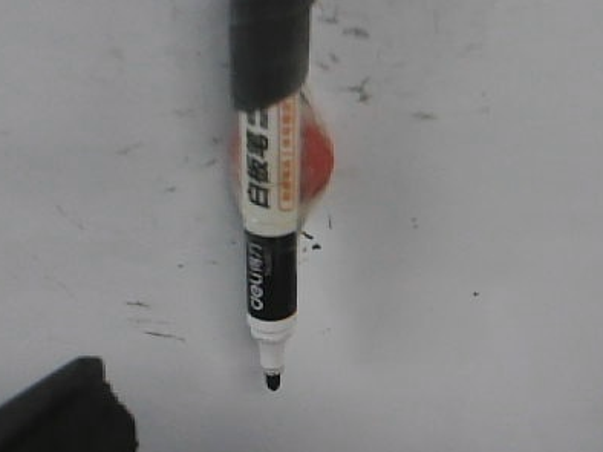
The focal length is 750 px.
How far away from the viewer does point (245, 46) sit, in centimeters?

about 18 centimeters

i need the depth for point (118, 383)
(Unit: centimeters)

about 27 centimeters

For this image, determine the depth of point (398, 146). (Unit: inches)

about 9 inches

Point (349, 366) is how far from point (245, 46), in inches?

about 5 inches

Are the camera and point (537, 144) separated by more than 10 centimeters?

yes

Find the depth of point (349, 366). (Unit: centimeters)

about 26 centimeters

